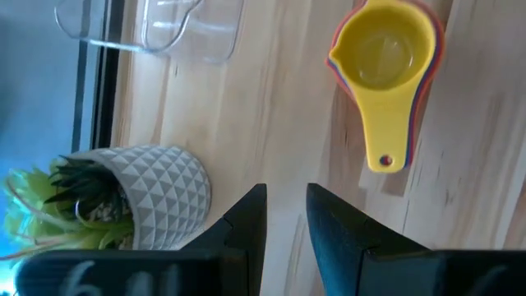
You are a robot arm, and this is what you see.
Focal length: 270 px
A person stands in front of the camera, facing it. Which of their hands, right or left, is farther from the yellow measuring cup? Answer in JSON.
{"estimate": "right"}

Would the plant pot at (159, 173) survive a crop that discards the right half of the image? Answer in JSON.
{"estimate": "yes"}

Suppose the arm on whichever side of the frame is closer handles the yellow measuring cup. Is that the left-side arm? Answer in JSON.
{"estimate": "no"}

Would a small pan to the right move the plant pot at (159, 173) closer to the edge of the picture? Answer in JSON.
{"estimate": "yes"}

